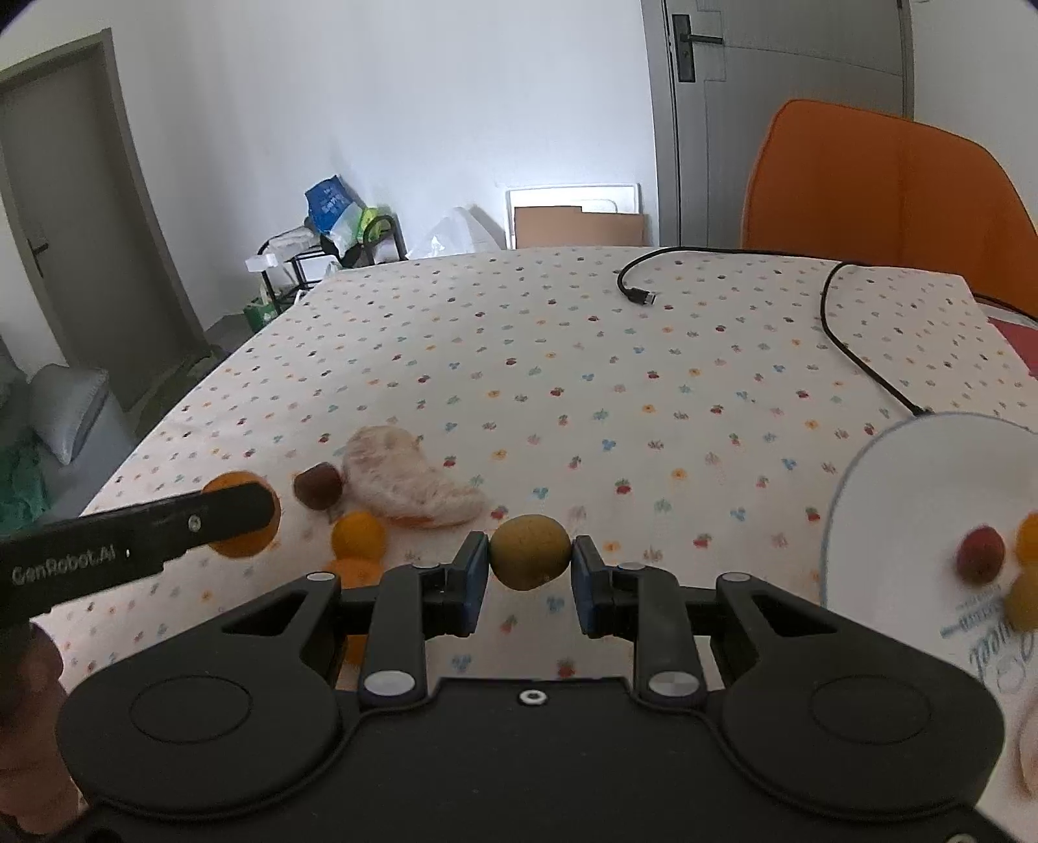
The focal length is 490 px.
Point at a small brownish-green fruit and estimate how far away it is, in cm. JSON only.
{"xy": [529, 552], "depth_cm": 12.5}
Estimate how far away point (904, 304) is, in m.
0.304
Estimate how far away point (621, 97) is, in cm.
125.1
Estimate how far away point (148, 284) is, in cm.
184.3
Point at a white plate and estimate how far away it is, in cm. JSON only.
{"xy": [920, 492], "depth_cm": 15.4}
